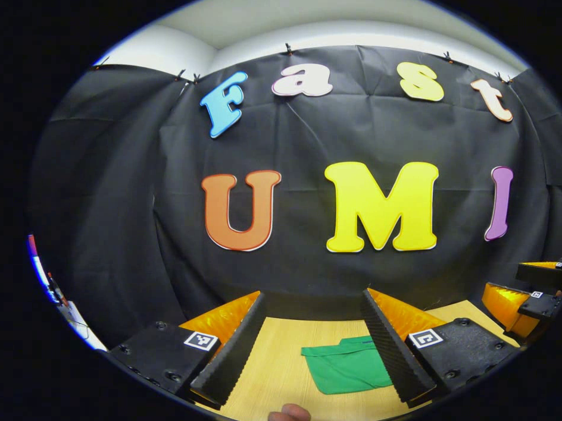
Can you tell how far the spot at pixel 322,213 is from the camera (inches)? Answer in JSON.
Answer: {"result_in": 19.0}
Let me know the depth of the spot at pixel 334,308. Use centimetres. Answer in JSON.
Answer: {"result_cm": 51.6}
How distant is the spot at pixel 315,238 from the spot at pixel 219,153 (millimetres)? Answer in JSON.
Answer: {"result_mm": 424}
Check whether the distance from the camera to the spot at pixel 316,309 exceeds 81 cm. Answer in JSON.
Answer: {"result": false}
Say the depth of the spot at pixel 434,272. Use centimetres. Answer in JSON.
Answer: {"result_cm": 39.2}
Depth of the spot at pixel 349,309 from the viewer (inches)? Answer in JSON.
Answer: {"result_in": 19.8}
